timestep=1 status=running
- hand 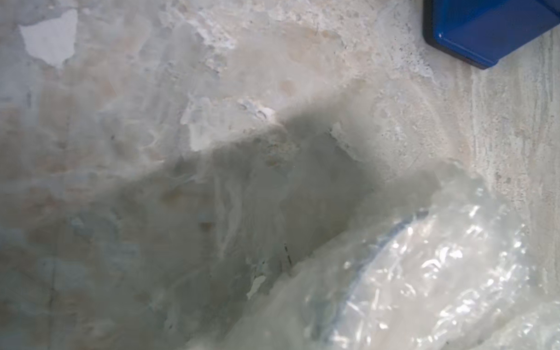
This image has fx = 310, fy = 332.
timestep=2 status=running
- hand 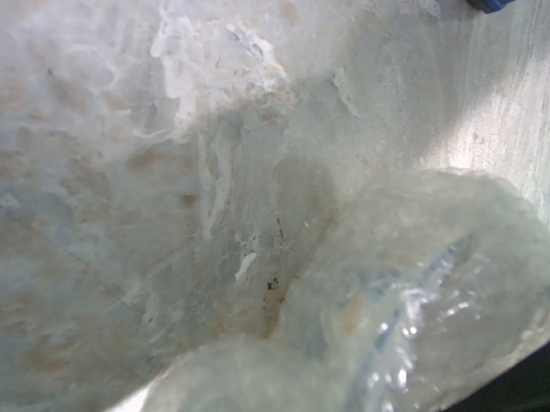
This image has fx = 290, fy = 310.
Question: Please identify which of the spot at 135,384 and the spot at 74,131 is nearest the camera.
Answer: spot at 74,131

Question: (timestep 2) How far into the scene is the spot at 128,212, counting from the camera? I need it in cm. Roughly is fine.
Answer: 9

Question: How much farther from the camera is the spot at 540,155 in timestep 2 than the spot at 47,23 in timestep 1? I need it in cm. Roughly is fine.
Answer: 18

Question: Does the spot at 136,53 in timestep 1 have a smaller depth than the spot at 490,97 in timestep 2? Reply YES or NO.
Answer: YES

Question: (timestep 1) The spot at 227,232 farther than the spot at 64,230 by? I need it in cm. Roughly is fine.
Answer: 2

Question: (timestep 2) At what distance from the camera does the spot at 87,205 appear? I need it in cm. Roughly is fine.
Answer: 8

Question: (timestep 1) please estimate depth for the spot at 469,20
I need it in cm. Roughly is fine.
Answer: 17

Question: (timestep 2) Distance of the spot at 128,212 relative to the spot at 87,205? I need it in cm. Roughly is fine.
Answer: 1

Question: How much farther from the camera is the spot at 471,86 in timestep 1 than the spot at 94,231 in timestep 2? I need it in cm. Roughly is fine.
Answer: 13

